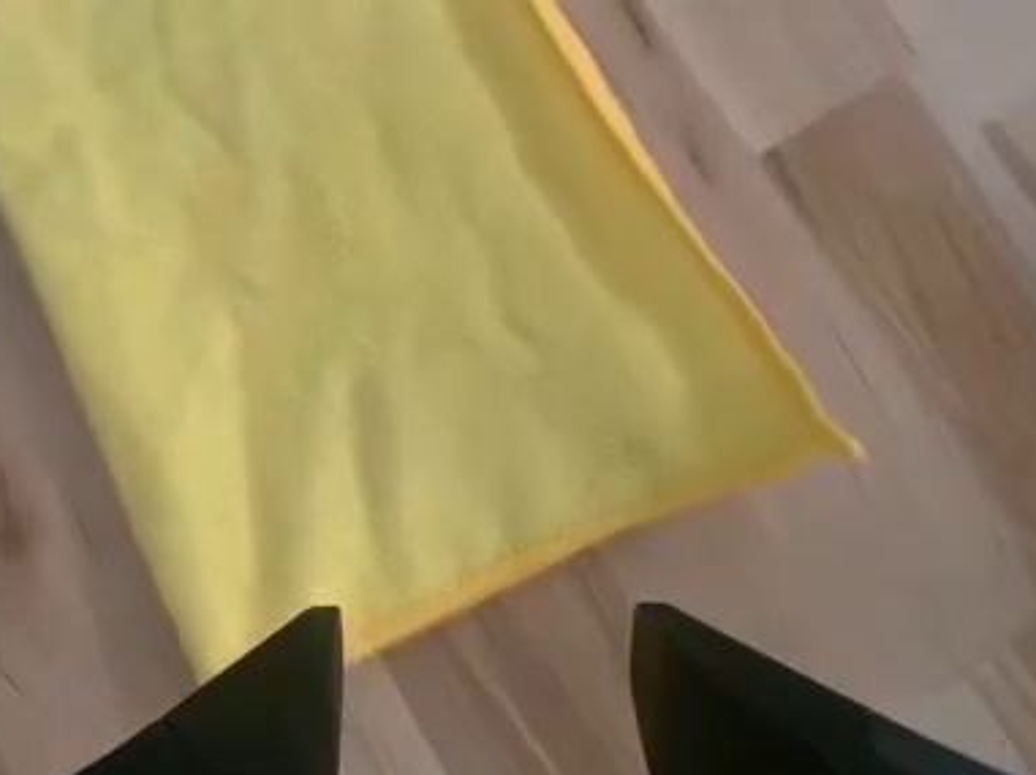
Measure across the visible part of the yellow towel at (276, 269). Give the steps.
True span ≈ 14.3 cm
Endpoints: (65, 359), (627, 122)
Span in the image = sqrt((627 - 65)^2 + (359 - 122)^2) = 610 px
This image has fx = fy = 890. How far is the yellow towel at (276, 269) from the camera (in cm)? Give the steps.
Distance from the camera = focal length * true span / span in the image = 890 * 14.3 / 610 = 20.9 cm
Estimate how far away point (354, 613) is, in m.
0.198
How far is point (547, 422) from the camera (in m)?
0.199
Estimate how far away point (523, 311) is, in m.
0.202
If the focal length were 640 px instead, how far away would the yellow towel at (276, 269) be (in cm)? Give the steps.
Distance from the camera = focal length * true span / span in the image = 640 * 14.3 / 610 = 15.0 cm
